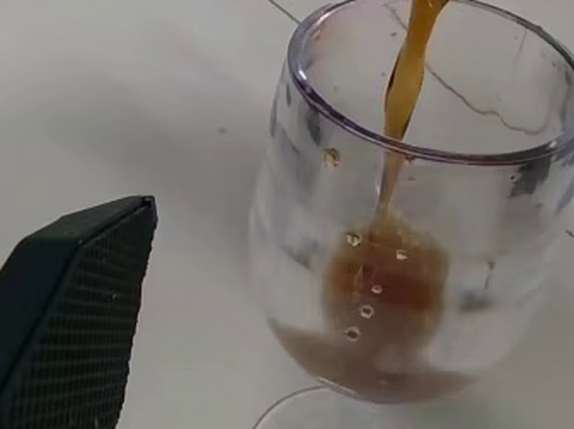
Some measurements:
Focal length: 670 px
Of the two, the spot at pixel (172, 137) and the spot at pixel (111, 371), the farther is the spot at pixel (172, 137).
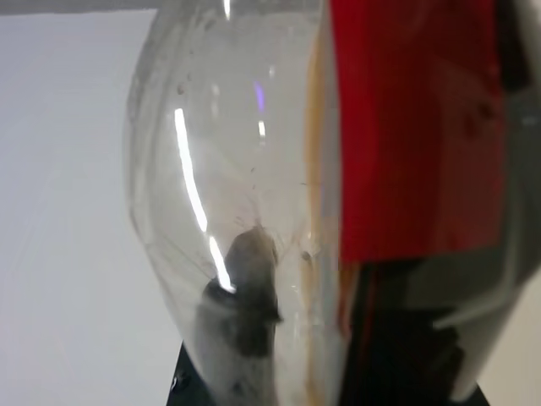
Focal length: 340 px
Of the two, the spot at pixel (166, 211) and the spot at pixel (388, 373), the farther is the spot at pixel (166, 211).
